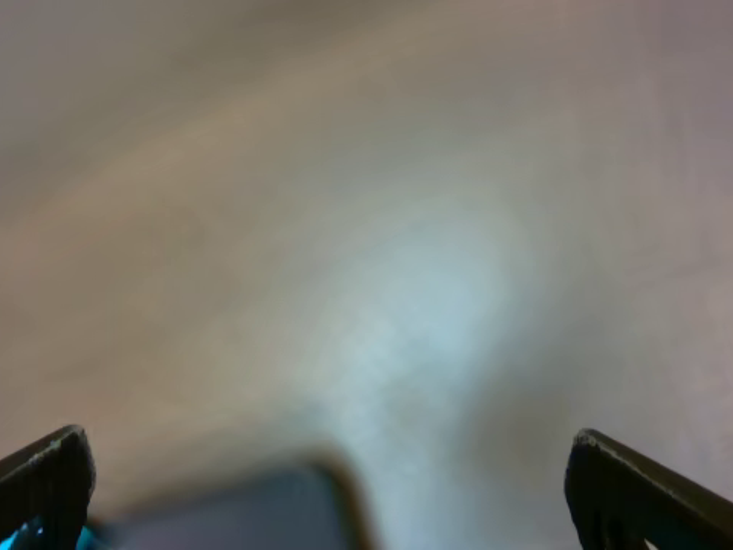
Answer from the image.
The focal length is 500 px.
Along the camera's viewing axis, point <318, 431> is 32.8 centimeters out.
Between point <78, 228> and point <709, 370>, the one that comes first in depth is point <709, 370>.
Between point <709, 370> and point <78, 228>, the distance is 45.9 centimeters.
Of point <397, 365> and point <14, 507>, the one farther from the camera is point <397, 365>.
Relative to the camera, point <368, 376> sits at a depth of 32.9 centimeters.
